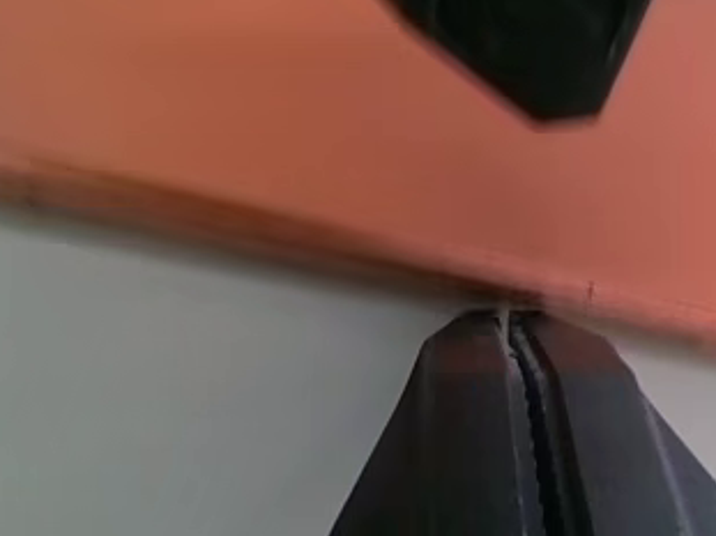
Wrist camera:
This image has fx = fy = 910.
Tell me the distance from the viewpoint to the surface at x=150, y=525. -> 3.5 in.
Tell me the distance from the viewpoint to the surface at x=95, y=217. -> 3.6 in.
Tell me the distance from the viewpoint to the surface at x=67, y=139. -> 3.5 in.
Tell me the distance from the viewpoint to the surface at x=265, y=233. -> 3.6 in.
